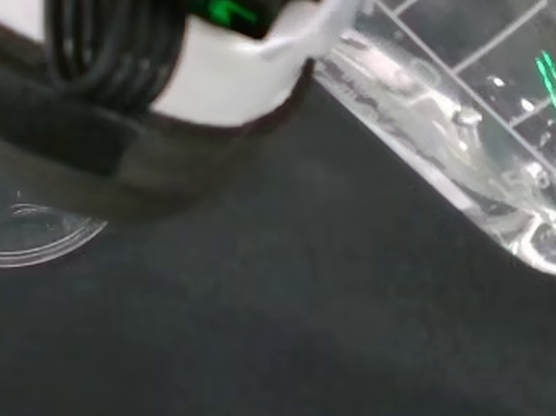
1. Camera-to-spot at 47,347 range, in inches? Reply in plain English.
The spot at 47,347 appears at a camera distance of 9.2 inches.
2. What's the distance between the spot at 47,347 and the spot at 323,411, in inches? Reply in plain English.
Taking depth into account, the spot at 47,347 and the spot at 323,411 are 2.7 inches apart.
3. How far is the spot at 365,261 from where the picture was taken, in inches? Reply in plain English.
In camera coordinates, the spot at 365,261 has a depth of 10.2 inches.
